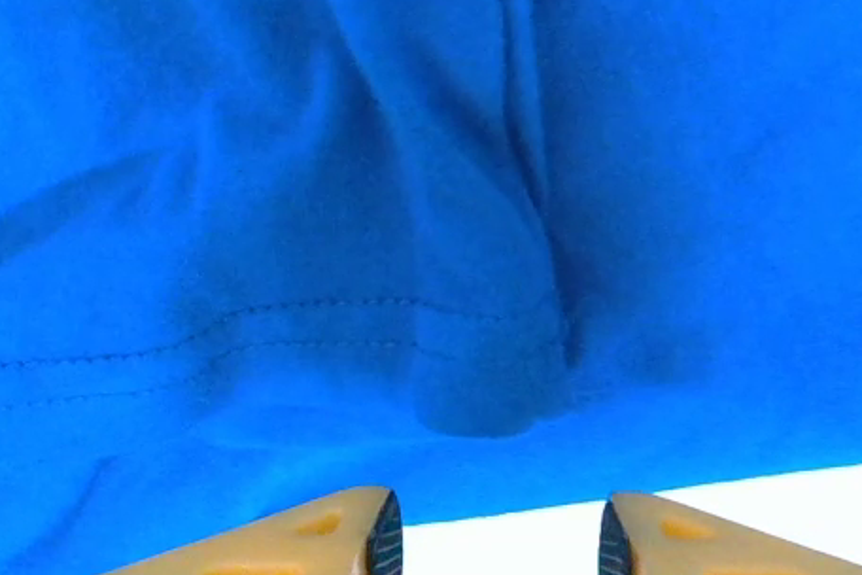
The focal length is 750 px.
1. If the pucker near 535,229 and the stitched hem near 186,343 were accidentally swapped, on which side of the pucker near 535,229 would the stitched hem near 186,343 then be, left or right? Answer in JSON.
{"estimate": "right"}
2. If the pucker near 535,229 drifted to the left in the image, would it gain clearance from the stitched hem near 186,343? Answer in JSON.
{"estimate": "no"}
